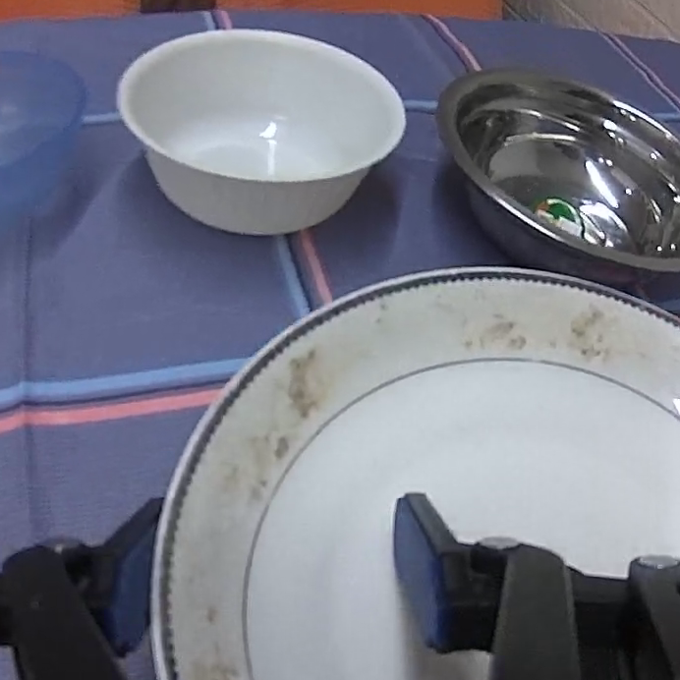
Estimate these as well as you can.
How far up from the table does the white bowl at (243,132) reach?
It stands 4.5 centimeters high.
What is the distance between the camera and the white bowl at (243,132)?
Roughly 32.5 centimeters from the viewpoint.
